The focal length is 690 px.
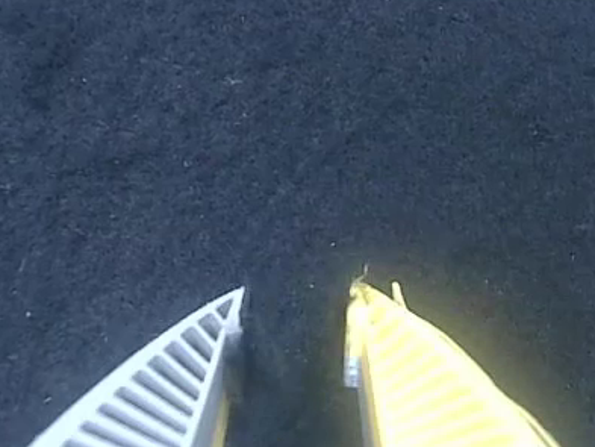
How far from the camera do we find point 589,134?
235mm

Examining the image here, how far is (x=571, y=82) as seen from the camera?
0.793 ft

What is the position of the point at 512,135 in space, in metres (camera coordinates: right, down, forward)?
(0.072, -0.029, 0.226)

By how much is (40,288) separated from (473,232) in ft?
0.402

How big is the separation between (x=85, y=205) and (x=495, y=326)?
0.390 feet

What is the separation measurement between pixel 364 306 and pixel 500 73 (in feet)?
0.429

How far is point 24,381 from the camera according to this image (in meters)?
0.165

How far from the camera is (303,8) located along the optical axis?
8.92 inches

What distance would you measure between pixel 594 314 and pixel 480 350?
4.2cm

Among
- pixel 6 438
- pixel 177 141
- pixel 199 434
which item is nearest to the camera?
pixel 199 434

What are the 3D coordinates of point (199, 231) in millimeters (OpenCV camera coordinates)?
(-27, 2, 188)

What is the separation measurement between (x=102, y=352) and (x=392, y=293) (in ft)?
0.258

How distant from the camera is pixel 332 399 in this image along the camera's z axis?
0.588 feet

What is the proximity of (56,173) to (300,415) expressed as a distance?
0.090 m

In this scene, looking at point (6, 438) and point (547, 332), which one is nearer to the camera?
point (6, 438)

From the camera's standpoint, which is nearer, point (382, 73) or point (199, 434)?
point (199, 434)

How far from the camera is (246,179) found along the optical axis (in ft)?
0.647

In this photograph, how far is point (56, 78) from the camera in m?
0.196

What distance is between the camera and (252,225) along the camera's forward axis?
0.631 ft

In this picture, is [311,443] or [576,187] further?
[576,187]

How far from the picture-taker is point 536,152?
22.5cm

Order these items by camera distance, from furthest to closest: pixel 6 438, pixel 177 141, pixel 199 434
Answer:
pixel 177 141, pixel 6 438, pixel 199 434

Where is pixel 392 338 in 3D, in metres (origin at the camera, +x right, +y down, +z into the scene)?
(0.018, 0.021, 0.126)
